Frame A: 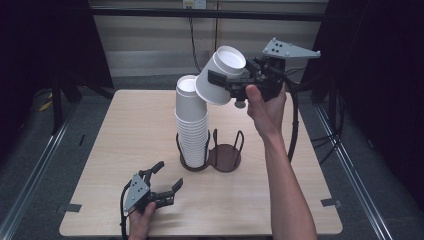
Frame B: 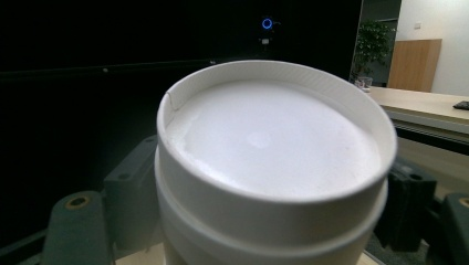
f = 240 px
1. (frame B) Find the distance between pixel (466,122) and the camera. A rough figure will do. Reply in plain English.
1.1 meters.
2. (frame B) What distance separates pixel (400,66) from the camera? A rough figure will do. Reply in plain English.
Around 3.7 meters.
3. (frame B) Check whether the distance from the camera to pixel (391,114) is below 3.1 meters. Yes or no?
yes
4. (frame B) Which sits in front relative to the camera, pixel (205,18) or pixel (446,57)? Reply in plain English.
Pretty sure it's pixel (205,18).
